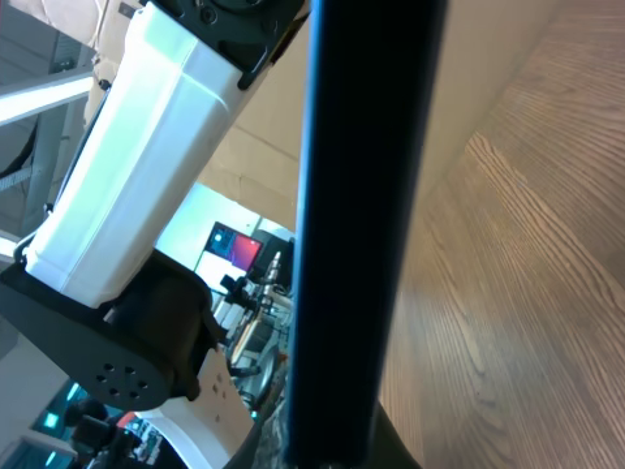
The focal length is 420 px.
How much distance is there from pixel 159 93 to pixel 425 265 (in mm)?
568

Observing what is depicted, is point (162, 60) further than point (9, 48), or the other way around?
point (9, 48)

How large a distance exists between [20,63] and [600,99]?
155.57 inches

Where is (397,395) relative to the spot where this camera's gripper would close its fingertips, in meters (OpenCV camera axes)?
(0.113, 0.188, 0.483)

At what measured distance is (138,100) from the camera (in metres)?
0.208

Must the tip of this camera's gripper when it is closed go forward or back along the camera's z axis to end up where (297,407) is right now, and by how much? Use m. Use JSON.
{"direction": "back", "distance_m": 0.038}

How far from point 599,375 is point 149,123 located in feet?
1.165

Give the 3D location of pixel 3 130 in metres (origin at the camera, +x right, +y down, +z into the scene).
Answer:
(-2.440, -0.820, 3.449)

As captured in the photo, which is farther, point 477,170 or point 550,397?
point 477,170

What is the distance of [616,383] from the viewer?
29.4 centimetres

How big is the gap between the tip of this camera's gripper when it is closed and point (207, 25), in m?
0.161

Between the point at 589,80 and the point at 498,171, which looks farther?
the point at 498,171

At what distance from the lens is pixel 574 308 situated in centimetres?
36.2

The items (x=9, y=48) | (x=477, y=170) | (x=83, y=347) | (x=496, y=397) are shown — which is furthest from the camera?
(x=9, y=48)

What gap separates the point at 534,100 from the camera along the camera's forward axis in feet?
2.000

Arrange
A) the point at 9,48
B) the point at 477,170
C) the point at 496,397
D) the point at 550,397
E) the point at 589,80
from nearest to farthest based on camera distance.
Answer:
the point at 550,397 < the point at 496,397 < the point at 589,80 < the point at 477,170 < the point at 9,48

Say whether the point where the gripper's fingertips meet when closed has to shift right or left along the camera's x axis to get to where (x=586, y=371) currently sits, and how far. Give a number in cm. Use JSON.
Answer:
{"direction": "right", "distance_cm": 21.2}

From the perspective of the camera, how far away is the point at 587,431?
0.297m

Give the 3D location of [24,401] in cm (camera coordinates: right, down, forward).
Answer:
(-294.1, 171.1, 446.1)

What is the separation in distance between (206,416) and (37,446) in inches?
202.58

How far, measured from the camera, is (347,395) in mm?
55

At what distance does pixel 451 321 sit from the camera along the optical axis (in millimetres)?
538

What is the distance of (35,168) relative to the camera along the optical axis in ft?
12.416

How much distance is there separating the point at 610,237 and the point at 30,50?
3969mm

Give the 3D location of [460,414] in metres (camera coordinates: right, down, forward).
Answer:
(0.156, 0.190, 0.436)

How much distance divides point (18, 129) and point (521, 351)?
13.649 ft

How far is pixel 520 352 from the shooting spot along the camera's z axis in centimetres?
39.8
